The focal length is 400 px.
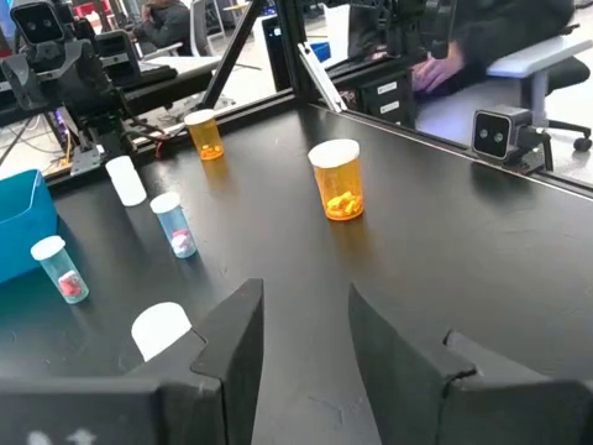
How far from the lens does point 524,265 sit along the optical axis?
0.346 m

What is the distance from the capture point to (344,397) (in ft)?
0.888

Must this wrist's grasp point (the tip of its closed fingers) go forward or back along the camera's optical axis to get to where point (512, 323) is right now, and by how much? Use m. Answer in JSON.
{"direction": "forward", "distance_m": 0.192}

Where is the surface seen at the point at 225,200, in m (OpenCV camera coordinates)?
(-0.093, -0.028, 0.519)

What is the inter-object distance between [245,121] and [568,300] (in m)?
0.564

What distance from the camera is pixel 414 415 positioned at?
6.9 cm

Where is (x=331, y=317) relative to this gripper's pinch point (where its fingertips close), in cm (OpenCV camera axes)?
(2.5, 5.8, 22.1)

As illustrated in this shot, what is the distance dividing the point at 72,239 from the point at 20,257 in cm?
7.1

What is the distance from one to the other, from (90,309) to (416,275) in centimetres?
31.9

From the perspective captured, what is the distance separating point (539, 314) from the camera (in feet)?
0.998

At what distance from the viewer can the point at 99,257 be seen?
18.41 inches

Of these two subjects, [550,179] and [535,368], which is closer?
[535,368]

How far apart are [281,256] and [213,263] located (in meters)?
0.073

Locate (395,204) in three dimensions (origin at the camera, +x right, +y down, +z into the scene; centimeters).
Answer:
(10.9, -2.0, 45.0)

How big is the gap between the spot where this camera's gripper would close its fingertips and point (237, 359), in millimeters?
46

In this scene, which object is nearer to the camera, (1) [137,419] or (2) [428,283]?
(1) [137,419]

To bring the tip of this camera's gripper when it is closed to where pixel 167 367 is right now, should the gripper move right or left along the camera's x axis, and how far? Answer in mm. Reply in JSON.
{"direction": "left", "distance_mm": 23}

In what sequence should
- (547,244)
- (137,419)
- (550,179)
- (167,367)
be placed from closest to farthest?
(137,419) < (167,367) < (547,244) < (550,179)

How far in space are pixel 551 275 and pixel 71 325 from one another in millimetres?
434

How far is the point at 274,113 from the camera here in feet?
2.433

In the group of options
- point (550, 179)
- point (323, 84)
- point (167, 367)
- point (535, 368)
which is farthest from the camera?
point (323, 84)

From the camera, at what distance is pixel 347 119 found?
2.161ft

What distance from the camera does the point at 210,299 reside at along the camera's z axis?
0.374 m

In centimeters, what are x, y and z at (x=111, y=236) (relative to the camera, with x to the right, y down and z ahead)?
(-23.8, 1.8, 49.9)

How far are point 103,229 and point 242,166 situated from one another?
213 mm

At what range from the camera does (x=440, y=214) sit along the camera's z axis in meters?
0.422

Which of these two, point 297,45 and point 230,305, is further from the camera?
point 297,45
